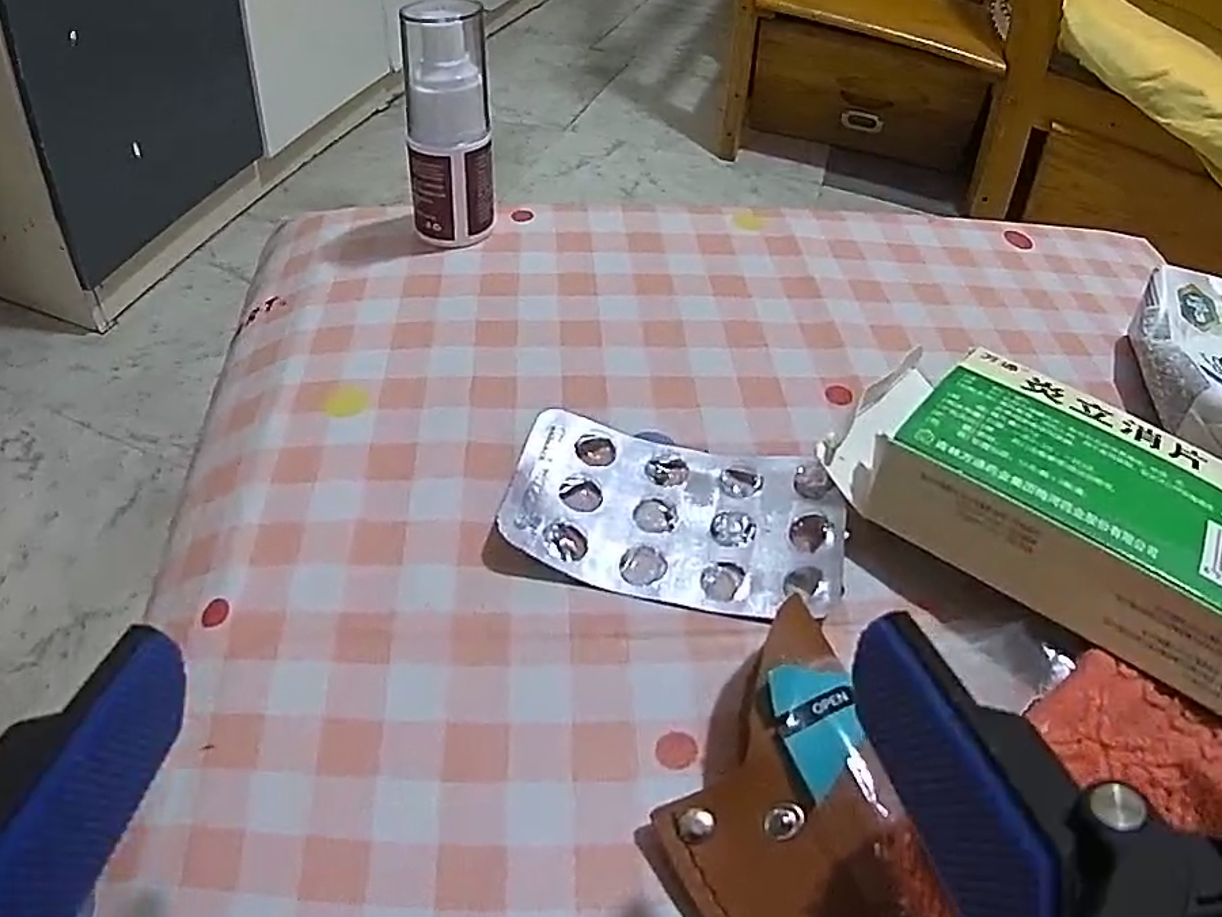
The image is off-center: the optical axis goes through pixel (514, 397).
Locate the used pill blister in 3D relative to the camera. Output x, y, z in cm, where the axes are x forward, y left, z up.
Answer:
(22.8, -3.1, -3.0)
